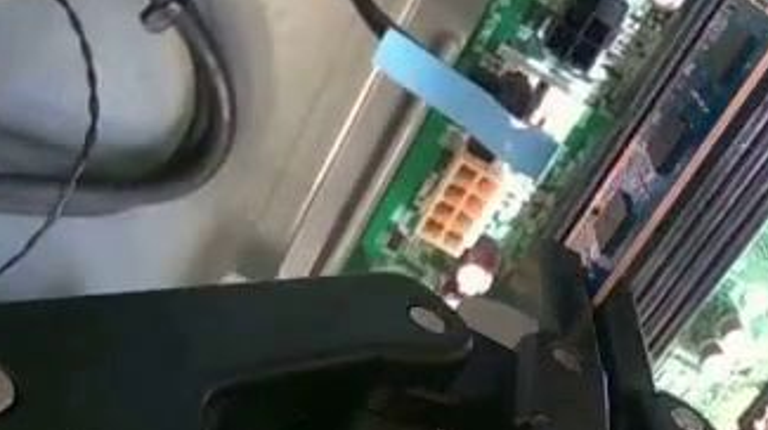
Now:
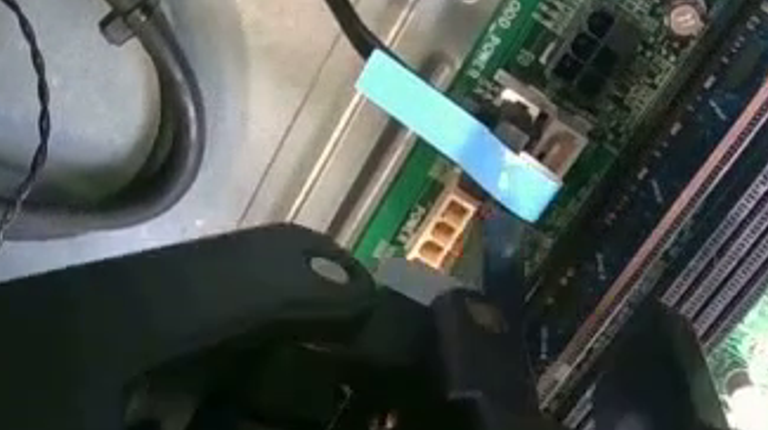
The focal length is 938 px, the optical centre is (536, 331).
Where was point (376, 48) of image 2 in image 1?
[390, 28]
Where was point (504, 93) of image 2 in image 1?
[506, 65]
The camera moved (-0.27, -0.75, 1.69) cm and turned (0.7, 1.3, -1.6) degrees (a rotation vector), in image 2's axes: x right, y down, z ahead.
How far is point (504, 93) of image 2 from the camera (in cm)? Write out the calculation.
Match in image 1: (506, 65)
Lens distortion: small
Without the rotation = (506, 65) rotated by (-0.7, -1.3, 1.6) degrees = (492, 76)
Disparity in y = 76 - 93 = -17 px
Pixels from centre = 76 - 331 = -255 px
Depth = (focal length * move down - pixels from centre * move ahead) / disparity = (938 * (-0.75) - (-255) * 1.69) / (-17) = (-703.5 - (-430.95)) / (-17) = -272.55 / (-17) = 16.0 cm
